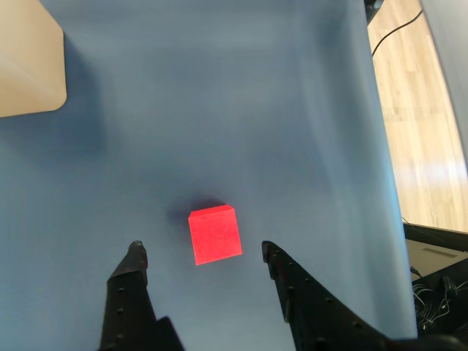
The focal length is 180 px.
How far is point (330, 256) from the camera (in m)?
0.19
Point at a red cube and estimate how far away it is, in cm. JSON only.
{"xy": [213, 226], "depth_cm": 13.3}
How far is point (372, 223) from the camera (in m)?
0.20
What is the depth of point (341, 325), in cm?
6.0
